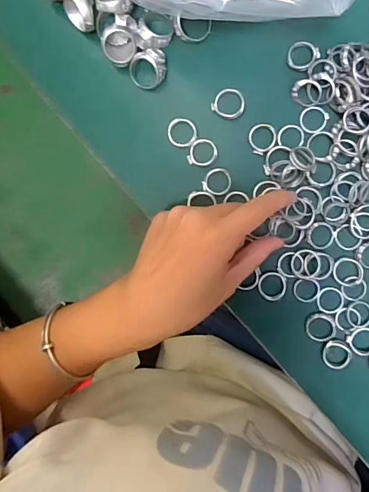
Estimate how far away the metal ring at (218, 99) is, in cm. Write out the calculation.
Opposite edges: (210, 103), (245, 103)
Actual span: about 2.6 cm
Apparent span = 245 - 210 = 35 px
Focal length: about 410 px
Distance = focal length * actual span / apparent span = 410 * 2.6 / 35 = 30.5 cm
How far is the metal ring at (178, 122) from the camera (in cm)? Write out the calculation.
Opposite edges: (167, 133), (197, 133)
Actual span: about 2.3 cm
Apparent span = 197 - 167 = 30 px
Distance = focal length * actual span / apparent span = 410 * 2.3 / 30 = 31.4 cm
